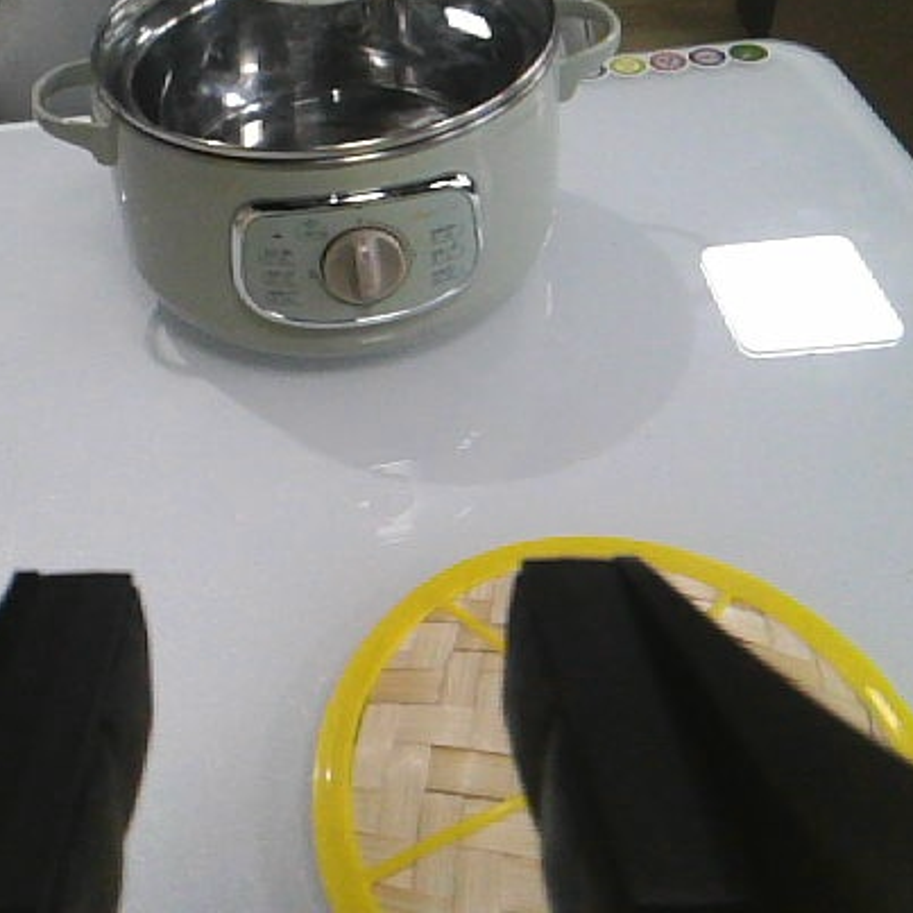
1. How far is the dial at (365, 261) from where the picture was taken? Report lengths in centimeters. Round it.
52
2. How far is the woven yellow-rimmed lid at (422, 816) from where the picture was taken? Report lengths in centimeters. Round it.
39
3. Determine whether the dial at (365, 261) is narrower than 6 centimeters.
yep
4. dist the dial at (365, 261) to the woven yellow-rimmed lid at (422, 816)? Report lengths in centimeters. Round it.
24
